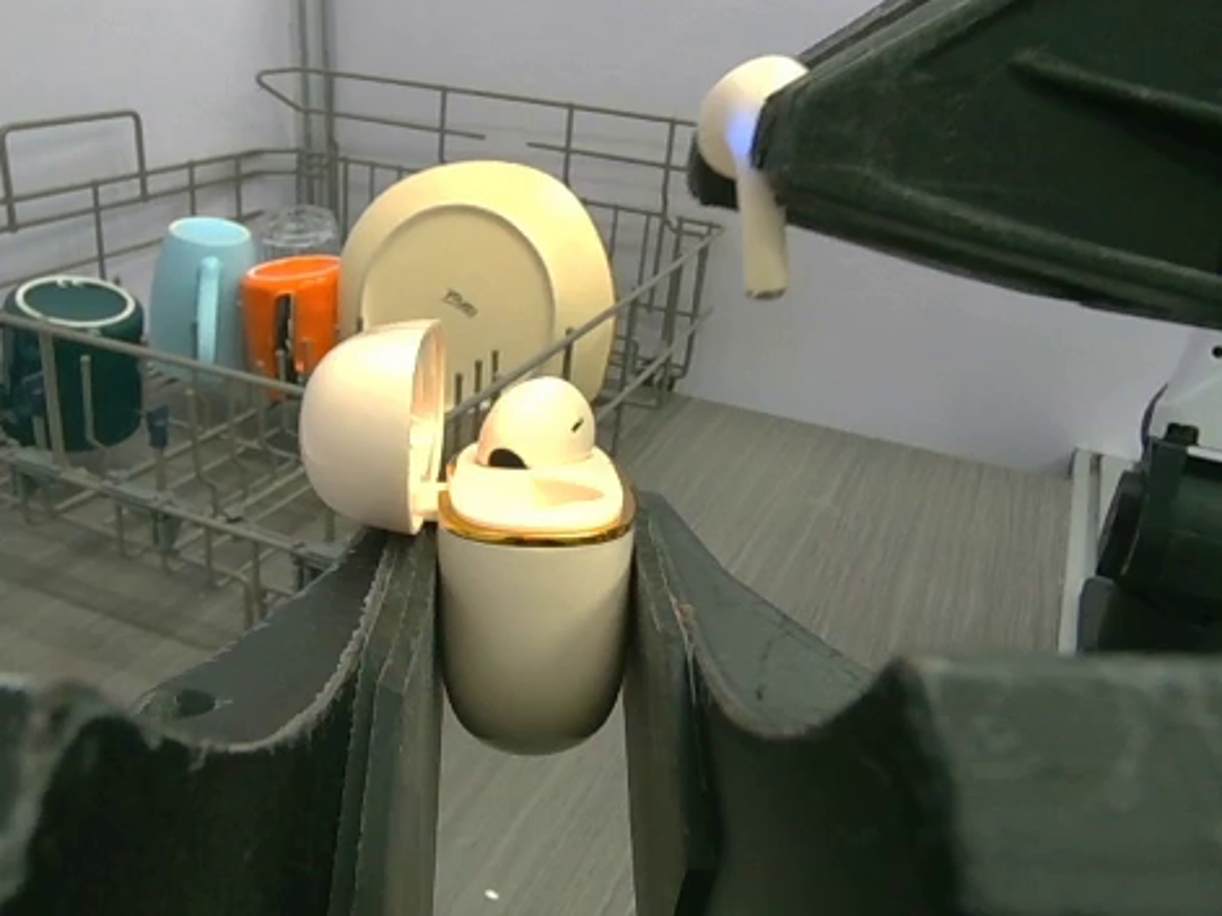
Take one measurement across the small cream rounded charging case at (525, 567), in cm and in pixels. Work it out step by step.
True span ~ 5.3 cm
Endpoints: (376, 330), (613, 705)
Span in pixels = sqrt((613 - 376)**2 + (705 - 330)**2) = 444 px
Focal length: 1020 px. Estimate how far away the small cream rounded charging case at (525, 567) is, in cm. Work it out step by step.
Distance = focal length * true span / span in pixels = 1020 * 5.3 / 444 = 12.2 cm
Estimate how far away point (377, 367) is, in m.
0.116
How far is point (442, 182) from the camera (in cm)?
65.6
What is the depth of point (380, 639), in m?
0.090
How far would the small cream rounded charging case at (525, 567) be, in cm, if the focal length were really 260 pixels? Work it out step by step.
Distance = focal length * true span / span in pixels = 260 * 5.3 / 444 = 3.1 cm
